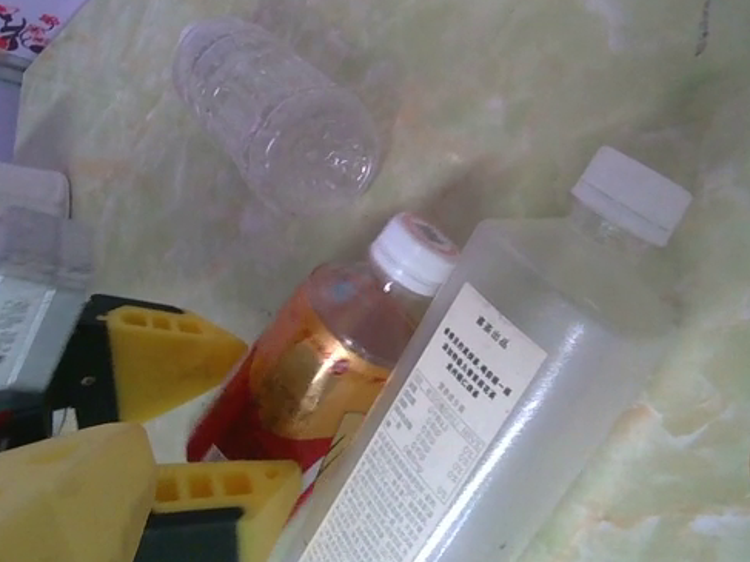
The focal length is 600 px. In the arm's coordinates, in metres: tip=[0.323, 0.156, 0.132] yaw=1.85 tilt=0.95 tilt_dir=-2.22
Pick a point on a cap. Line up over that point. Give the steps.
Cap: pixel (626, 191)
Going straight down, the gripper lands at: (704, 409)
Error right in the image ~ 0.001 m
Error up in the image ~ 0.059 m
Image right, in the arm's axes = (cos(yaw), sin(yaw)) = (cos(1.85), sin(1.85)) = (-0.276, 0.961)
Image up, in the arm's axes = (-sin(yaw), cos(yaw)) = (-0.961, -0.276)
Move = error right * image right + error up * image up = 0.001 * (-0.276, 0.961) + 0.059 * (-0.961, -0.276) = (-0.057, -0.015) m
Goal = tip + move = (0.323, 0.156) + (-0.057, -0.015) = (0.266, 0.141) m
Length of the move = sqrt((-0.057)**2 + (-0.015)**2) = 0.059 m
Lined up to begin with (within 0.02 m)? 0.059 >= 0.02, so no
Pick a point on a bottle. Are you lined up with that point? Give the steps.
Bottle: pixel (539, 341)
Going straight down, the gripper lands at: (704, 409)
Error right in the image ~ -0.019 m
Error up in the image ~ 0.020 m
Image right, in the arm's axes = (cos(yaw), sin(yaw)) = (cos(1.85), sin(1.85)) = (-0.276, 0.961)
Image up, in the arm's axes = (-sin(yaw), cos(yaw)) = (-0.961, -0.276)
Move = error right * image right + error up * image up = -0.019 * (-0.276, 0.961) + 0.020 * (-0.961, -0.276) = (-0.014, -0.024) m
Goal = tip + move = (0.323, 0.156) + (-0.014, -0.024) = (0.309, 0.132) m
Length of the move = sqrt((-0.014)**2 + (-0.024)**2) = 0.028 m
Lined up (within 0.02 m)? 0.028 >= 0.02, so no
